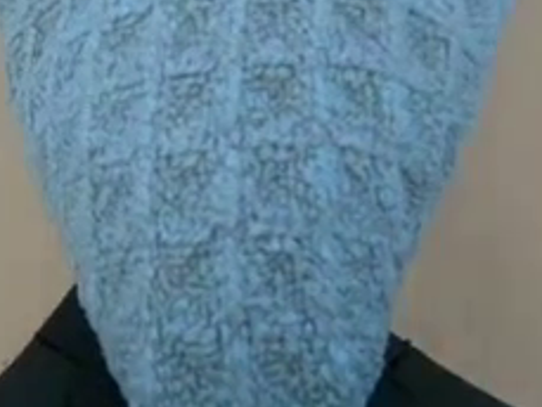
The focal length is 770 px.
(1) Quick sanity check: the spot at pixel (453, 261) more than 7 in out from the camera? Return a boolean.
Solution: true
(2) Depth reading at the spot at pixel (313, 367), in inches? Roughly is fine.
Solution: approximately 3 in
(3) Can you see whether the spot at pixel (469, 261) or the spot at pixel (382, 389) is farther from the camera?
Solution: the spot at pixel (469, 261)
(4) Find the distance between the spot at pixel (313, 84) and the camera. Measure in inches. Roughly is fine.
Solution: approximately 3 in
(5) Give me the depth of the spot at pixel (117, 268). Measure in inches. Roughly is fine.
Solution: approximately 3 in
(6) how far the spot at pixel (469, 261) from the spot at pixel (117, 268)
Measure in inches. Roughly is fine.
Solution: approximately 8 in
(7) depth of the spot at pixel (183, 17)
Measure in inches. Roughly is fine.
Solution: approximately 3 in
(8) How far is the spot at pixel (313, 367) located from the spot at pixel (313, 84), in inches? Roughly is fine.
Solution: approximately 1 in
